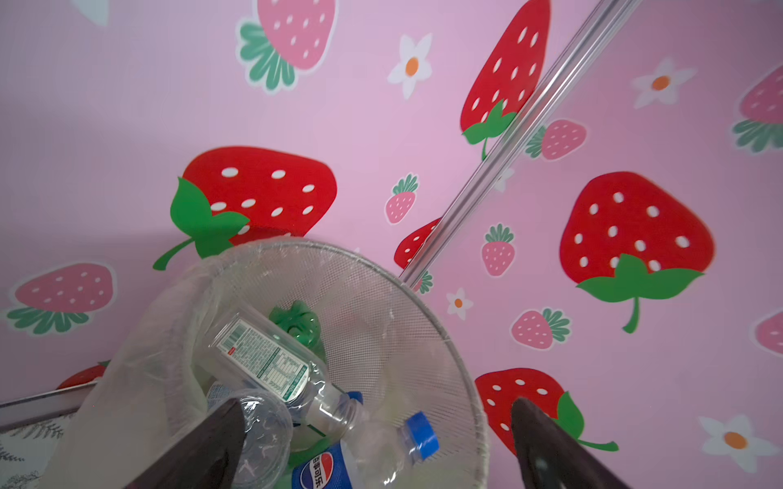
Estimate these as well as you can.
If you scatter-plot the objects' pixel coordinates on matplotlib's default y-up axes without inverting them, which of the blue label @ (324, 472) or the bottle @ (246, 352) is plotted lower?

the bottle

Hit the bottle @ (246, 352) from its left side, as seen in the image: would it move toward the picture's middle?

yes

